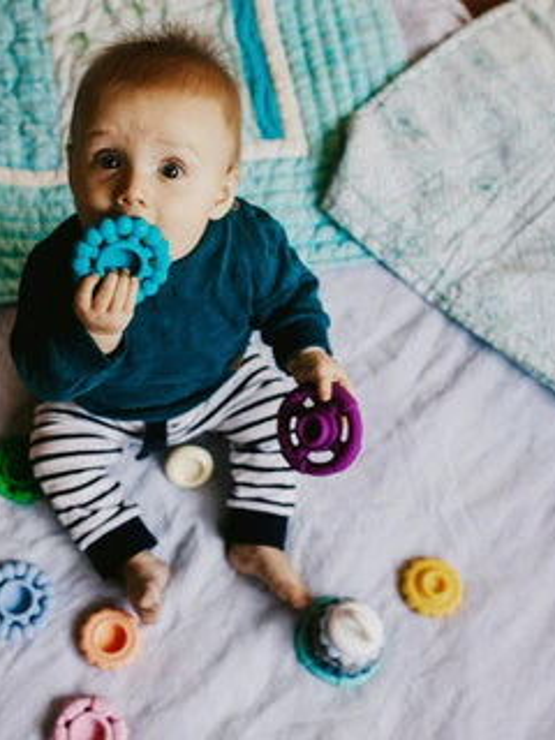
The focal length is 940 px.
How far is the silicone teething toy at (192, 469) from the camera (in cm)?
93.6
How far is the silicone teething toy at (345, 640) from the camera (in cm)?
84.2
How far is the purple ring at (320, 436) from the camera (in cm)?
76.3
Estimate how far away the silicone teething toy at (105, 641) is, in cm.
86.3
